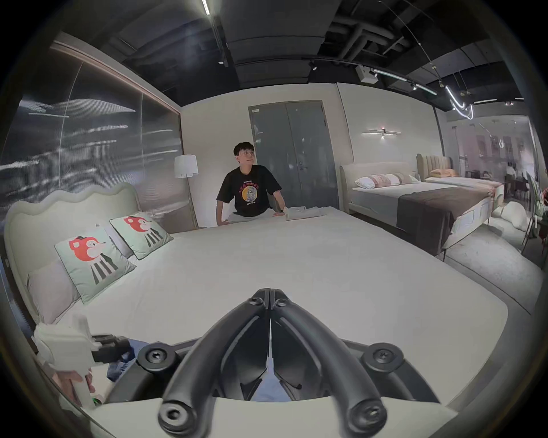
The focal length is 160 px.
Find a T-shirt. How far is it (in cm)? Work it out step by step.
Location: (250, 187)
Endpoints: (236, 209), (263, 166)
Span in pixels = √((263 − 236)² + (209 − 166)²) = 51 px
Physical span ≈ 52.5 cm
Depth = focal length × physical span ÷ span in pixels = 160 × 52.5 ÷ 51 = 164.7 cm
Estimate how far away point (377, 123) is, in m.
2.64
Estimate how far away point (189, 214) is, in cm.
264.0
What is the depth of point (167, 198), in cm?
205.7
